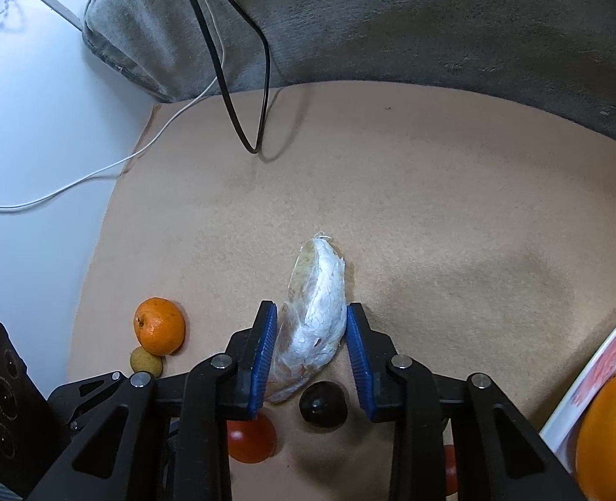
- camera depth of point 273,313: 11 centimetres
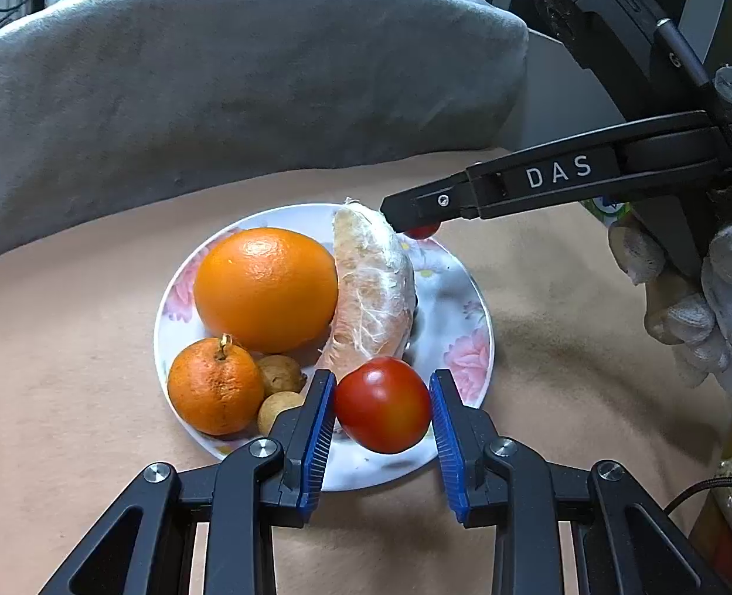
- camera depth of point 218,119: 25 centimetres
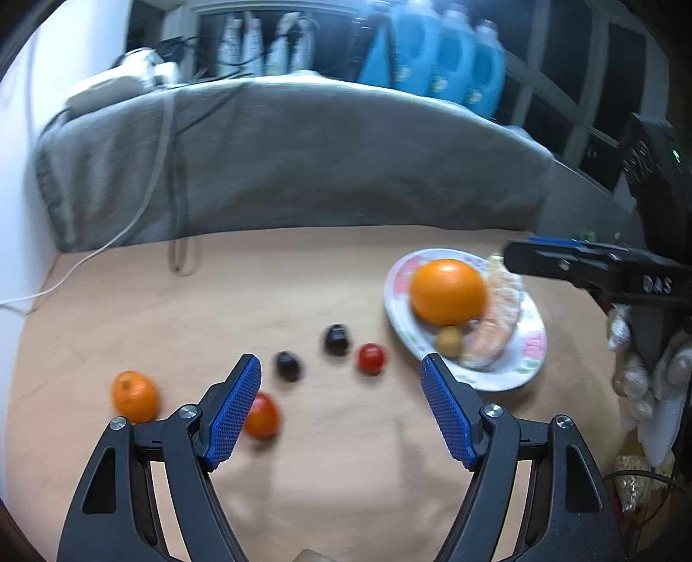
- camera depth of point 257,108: 22 centimetres
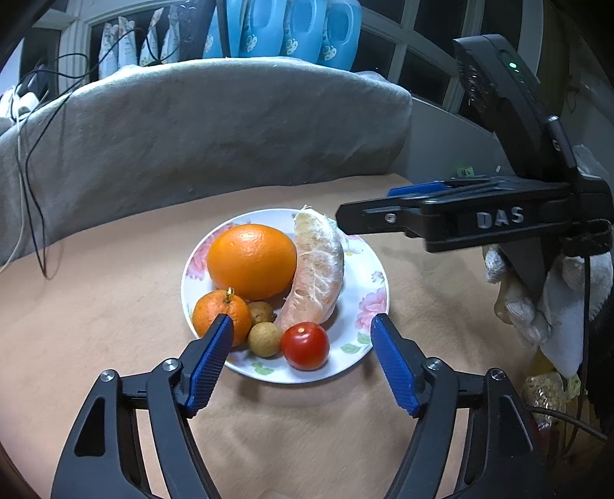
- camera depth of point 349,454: 12 centimetres
